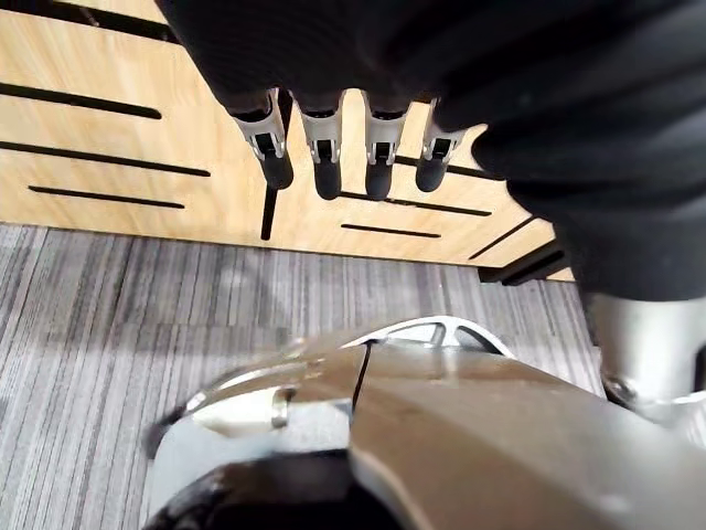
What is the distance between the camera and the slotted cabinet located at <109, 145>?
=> approx. 49.3 cm
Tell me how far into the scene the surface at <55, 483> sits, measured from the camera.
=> approx. 59.3 cm
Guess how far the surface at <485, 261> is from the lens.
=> approx. 94.7 cm
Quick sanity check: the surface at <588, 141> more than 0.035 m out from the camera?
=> yep
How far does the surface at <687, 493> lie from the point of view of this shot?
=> approx. 12.4 cm
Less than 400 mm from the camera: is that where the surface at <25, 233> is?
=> nope
